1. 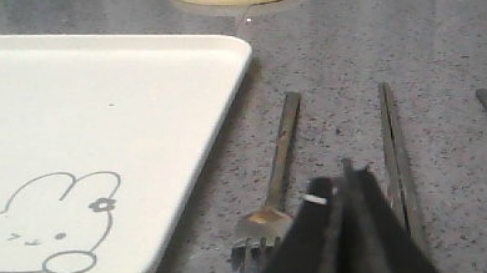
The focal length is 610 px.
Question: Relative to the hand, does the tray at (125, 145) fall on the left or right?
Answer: left

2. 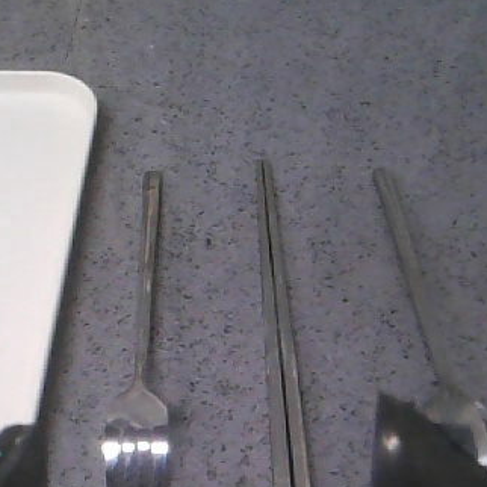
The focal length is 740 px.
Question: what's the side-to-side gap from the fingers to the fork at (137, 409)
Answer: left 29 mm

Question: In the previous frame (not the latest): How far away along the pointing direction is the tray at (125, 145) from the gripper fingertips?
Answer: approximately 193 mm

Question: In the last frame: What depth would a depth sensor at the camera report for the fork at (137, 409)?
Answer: approximately 290 mm

